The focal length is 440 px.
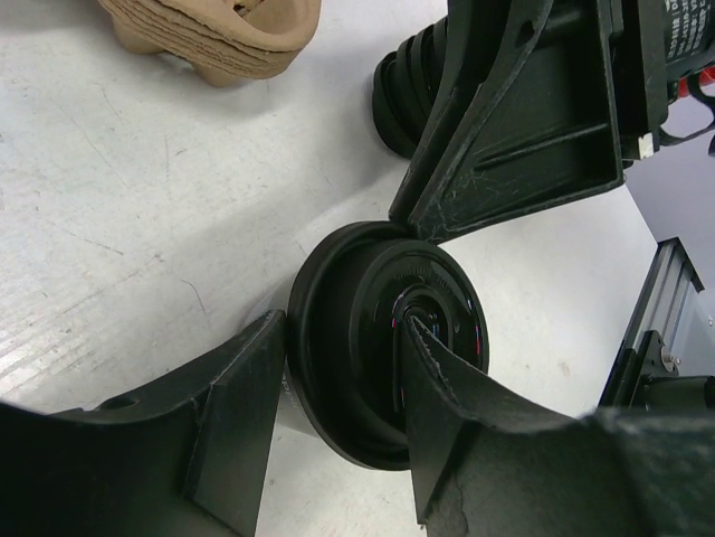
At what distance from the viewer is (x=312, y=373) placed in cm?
13.6

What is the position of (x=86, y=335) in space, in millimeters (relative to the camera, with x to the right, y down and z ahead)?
(-114, 26, 185)

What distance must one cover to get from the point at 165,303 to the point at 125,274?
22 millimetres

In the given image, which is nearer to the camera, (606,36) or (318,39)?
(606,36)

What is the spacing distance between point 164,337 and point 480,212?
151 millimetres

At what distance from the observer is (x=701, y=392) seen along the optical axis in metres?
0.40

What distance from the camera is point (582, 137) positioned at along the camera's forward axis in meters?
0.16

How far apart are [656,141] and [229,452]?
178 mm

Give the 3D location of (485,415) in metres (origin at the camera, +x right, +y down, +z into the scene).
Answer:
(0.021, 0.022, 0.069)

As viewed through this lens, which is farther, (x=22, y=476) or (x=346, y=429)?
(x=346, y=429)

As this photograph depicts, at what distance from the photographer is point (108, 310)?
0.631ft

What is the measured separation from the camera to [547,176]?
16.8cm

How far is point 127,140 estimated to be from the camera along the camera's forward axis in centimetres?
21.4

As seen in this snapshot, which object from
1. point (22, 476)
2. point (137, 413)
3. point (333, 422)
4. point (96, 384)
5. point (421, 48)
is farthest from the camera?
point (421, 48)

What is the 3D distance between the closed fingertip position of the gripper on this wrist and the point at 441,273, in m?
0.04

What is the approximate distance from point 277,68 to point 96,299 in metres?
0.14

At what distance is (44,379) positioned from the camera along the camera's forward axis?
0.567 feet

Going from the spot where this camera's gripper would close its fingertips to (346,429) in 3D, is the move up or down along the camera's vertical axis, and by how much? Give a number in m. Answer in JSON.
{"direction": "down", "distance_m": 0.031}

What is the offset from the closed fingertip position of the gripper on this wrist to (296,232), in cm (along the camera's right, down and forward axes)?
(-2.9, -4.2, 11.0)

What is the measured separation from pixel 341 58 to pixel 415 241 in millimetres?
220

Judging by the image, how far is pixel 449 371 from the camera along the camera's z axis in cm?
9.4

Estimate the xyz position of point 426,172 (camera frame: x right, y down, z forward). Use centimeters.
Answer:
(3.0, -4.2, 18.4)

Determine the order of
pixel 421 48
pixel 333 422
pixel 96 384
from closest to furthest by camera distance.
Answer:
pixel 333 422 → pixel 96 384 → pixel 421 48

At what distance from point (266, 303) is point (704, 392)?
41.1cm

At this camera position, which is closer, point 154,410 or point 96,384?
point 154,410

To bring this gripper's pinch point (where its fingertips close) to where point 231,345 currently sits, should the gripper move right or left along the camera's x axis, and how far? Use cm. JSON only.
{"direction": "left", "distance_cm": 2.6}

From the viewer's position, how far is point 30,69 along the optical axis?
0.644 feet
